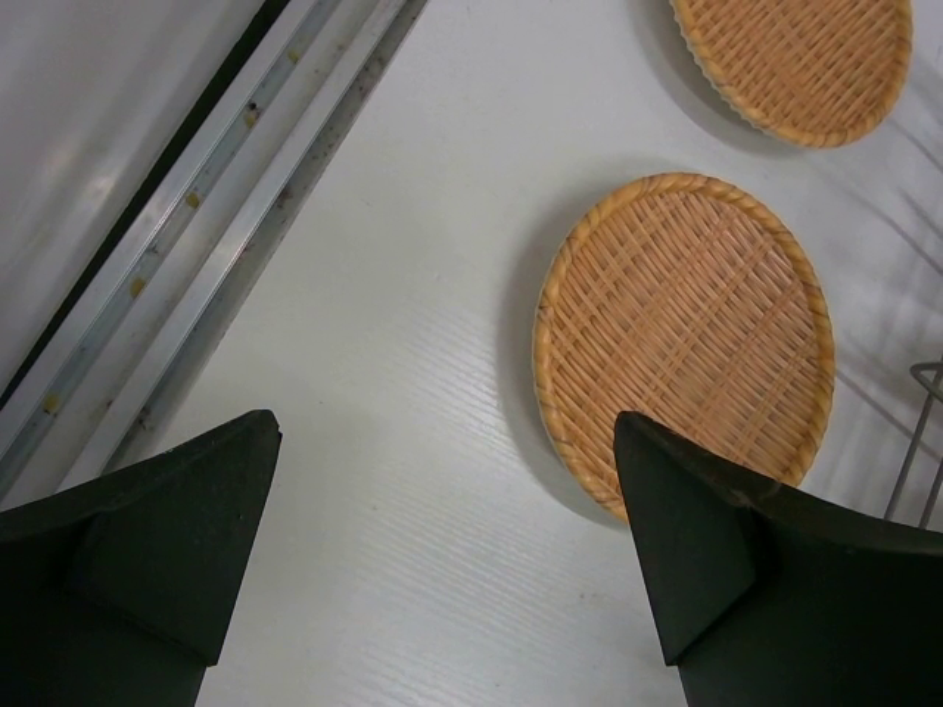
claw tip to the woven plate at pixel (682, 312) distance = 18cm.
